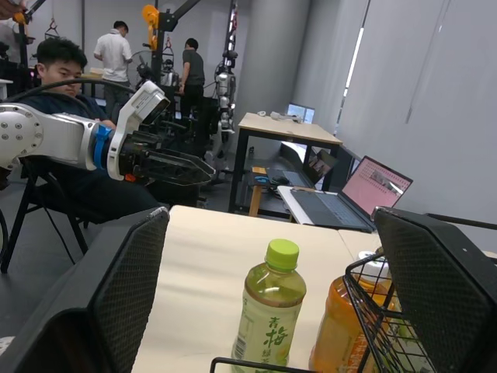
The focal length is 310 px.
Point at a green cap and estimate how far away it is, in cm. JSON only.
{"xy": [282, 254], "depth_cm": 29.4}
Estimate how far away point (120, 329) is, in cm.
6.6
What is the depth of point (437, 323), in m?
0.072
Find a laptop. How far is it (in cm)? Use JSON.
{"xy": [375, 186], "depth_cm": 115.4}
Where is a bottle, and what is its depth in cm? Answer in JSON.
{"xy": [275, 291], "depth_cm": 29.4}
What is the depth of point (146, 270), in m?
0.081
